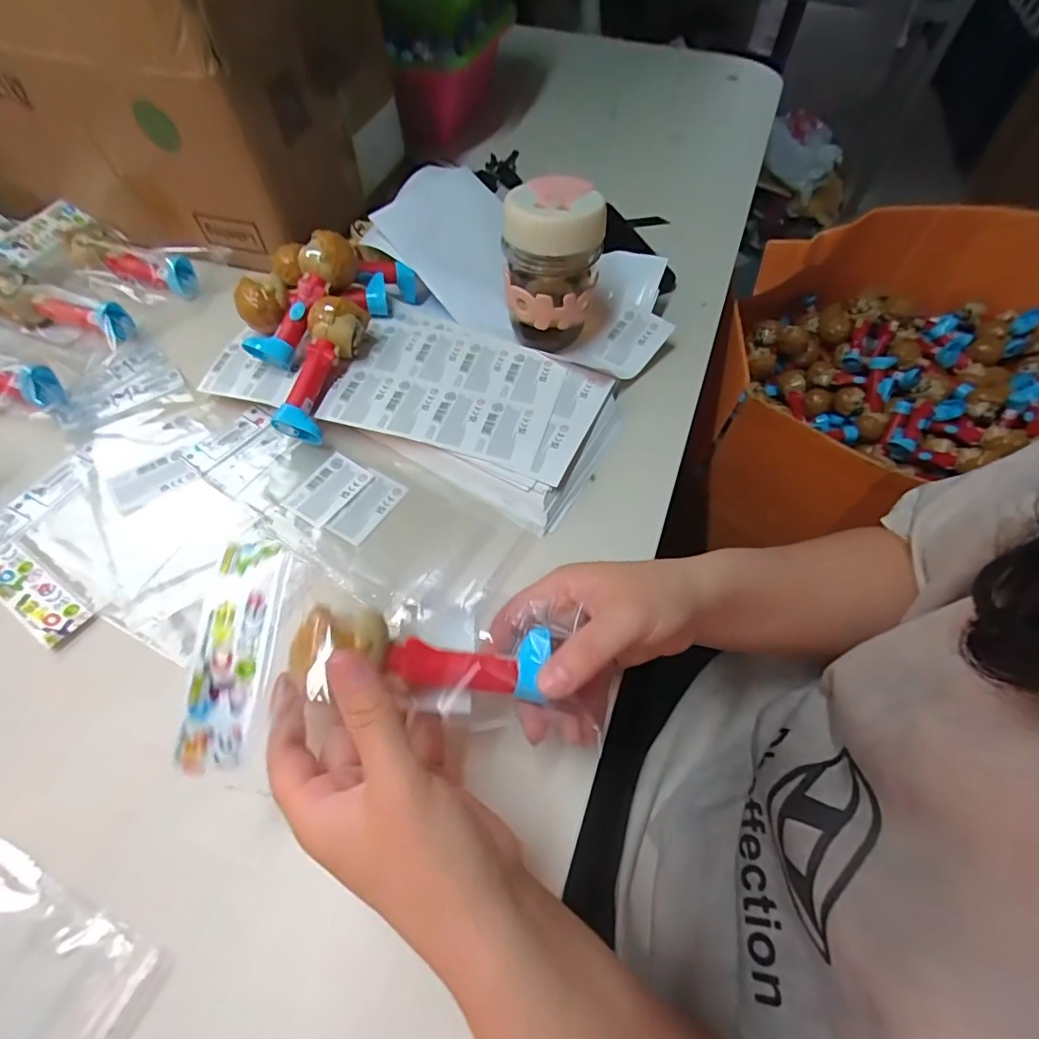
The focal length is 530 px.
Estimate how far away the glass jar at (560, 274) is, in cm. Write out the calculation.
Edge pixels: (556, 175), (550, 353)
Real span ≈ 14.6 cm
Span in the image = √((556 - 550)² + (353 - 175)²) = 178 px
Depth = focal length · real span / span in the image = 530 · 14.6 / 178 = 43.5 cm
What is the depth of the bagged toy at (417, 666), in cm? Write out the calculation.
Edge pixels: (192, 656), (551, 656)
Real span ≈ 17.2 cm
Span in the image = 551 - 192 = 359 px
Depth = focal length · real span / span in the image = 530 · 17.2 / 359 = 25.4 cm
